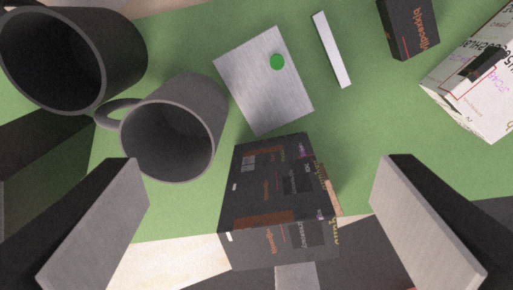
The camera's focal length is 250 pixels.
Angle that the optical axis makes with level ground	61 degrees
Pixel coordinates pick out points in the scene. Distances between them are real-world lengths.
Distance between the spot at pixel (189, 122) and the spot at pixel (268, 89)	9.7 centimeters
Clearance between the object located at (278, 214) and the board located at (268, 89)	0.9 centimeters
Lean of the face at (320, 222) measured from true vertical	90 degrees
